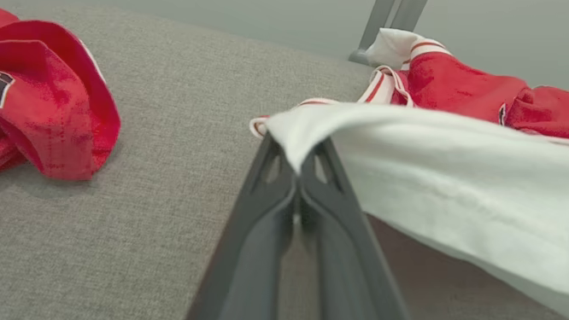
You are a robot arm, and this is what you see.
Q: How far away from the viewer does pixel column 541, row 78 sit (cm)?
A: 73.8
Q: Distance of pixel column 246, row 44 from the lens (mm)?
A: 385
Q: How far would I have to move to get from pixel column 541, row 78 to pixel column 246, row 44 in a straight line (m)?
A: 0.612
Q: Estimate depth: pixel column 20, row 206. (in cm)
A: 20.1
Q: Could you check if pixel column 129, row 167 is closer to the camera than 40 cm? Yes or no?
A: yes
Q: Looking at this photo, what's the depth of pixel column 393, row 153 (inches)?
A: 4.3
